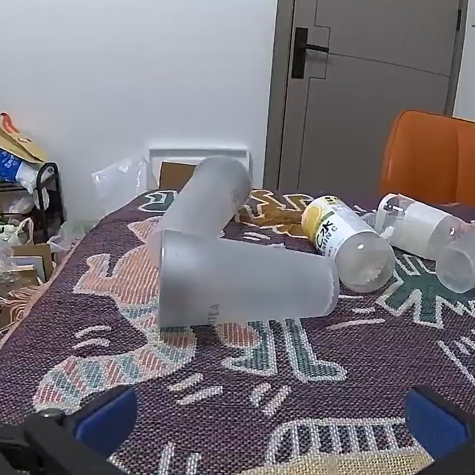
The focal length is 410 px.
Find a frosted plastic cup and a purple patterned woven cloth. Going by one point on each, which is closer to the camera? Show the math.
Frosted plastic cup: pixel (211, 280), depth ≈ 30.6 cm
Purple patterned woven cloth: pixel (284, 409), depth ≈ 27.7 cm
Compare the depths: 27.7 < 30.6
Closer to the camera: purple patterned woven cloth
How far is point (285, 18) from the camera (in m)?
1.444
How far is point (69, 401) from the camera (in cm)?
25.7
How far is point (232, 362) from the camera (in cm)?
31.4
